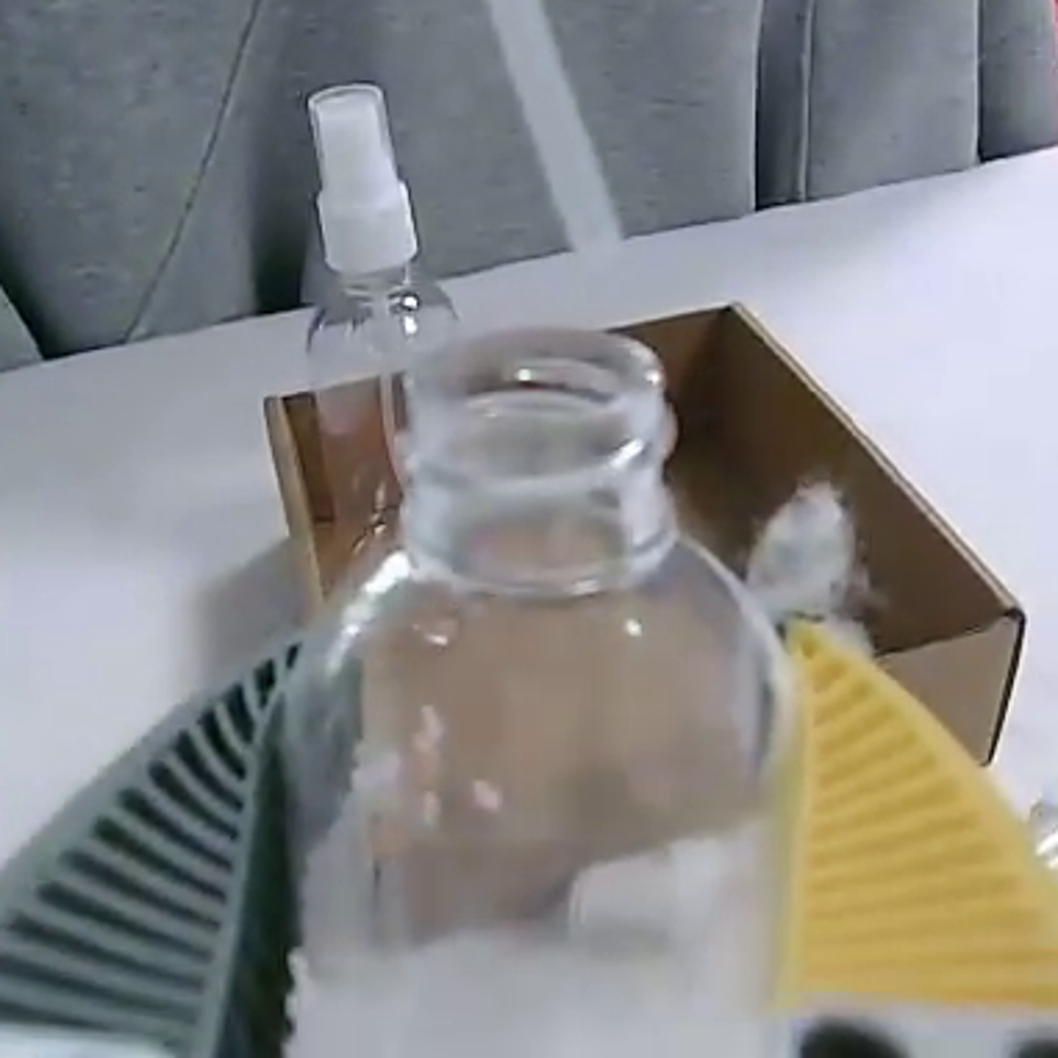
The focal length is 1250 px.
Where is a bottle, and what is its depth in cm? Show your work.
Location: (381, 309)
Edges: (315, 313), (454, 313)
Size in pixels = 454 − 315 = 139 px
Real size ≈ 3.8 cm
Distance = focal length × real size ÷ size in pixels = 1250 × 3.8 ÷ 139 = 34.2 cm
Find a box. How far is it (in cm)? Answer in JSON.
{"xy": [759, 431], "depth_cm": 39.0}
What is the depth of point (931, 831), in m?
0.088
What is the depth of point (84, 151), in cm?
48.7
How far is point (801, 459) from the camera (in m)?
0.365
